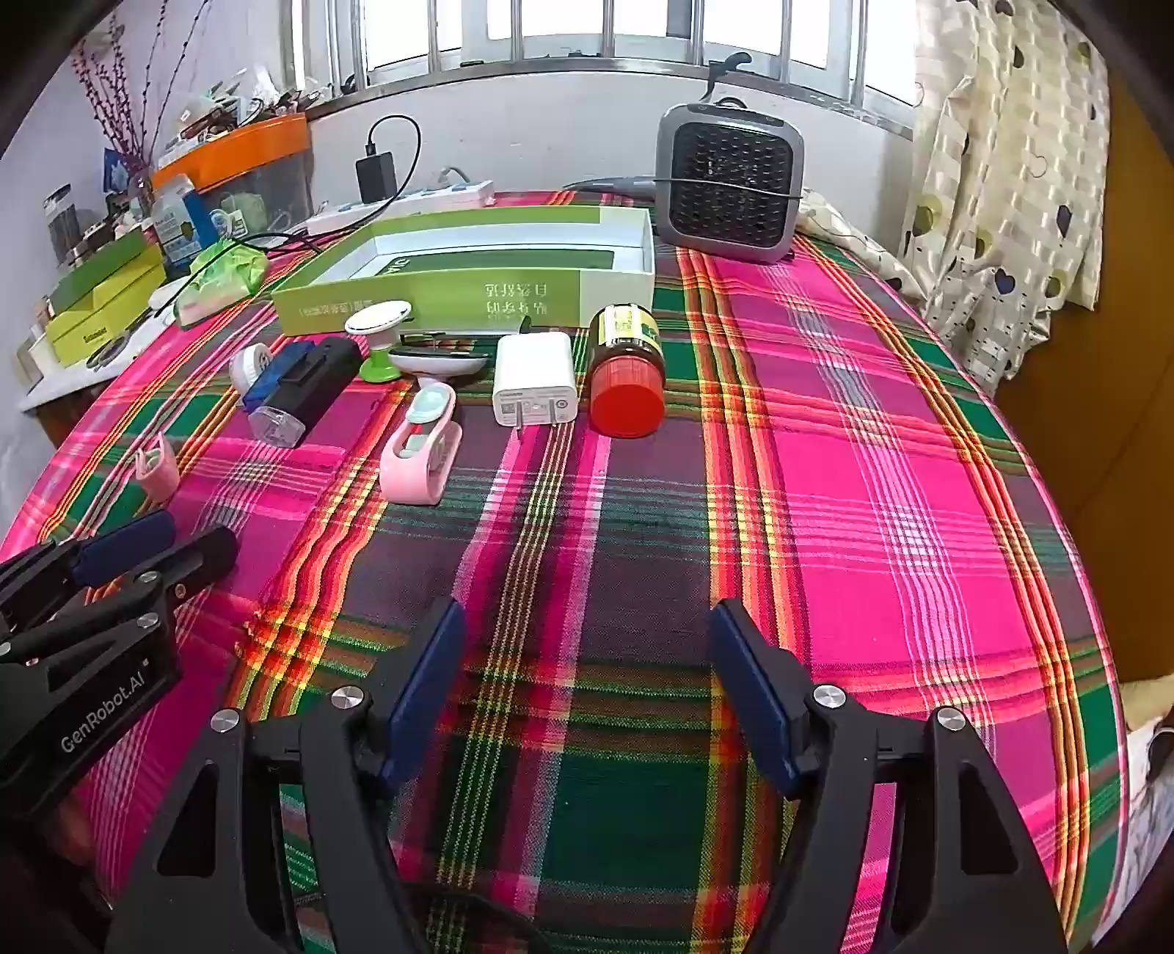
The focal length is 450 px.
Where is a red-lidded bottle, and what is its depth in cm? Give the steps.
Position in the image: (625, 372)
Edges: (589, 371), (664, 371)
Size in pixels = 664 - 589 = 75 px
Real size ~ 2.8 cm
Distance from the camera = focal length * real size / size in pixels = 450 * 2.8 / 75 = 16.8 cm
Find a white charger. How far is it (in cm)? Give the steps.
Position in the image: (536, 369)
Edges: (494, 385), (574, 375)
Size in pixels = sqrt((574 - 494)**2 + (385 - 375)**2) = 81 px
Real size ~ 3.1 cm
Distance from the camera = focal length * real size / size in pixels = 450 * 3.1 / 81 = 17.2 cm
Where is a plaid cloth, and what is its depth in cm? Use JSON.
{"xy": [825, 475], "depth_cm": 16.0}
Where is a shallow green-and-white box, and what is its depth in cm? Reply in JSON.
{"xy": [556, 276], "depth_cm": 20.8}
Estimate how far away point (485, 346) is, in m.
0.218
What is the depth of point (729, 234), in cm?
30.0
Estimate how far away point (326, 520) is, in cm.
14.5
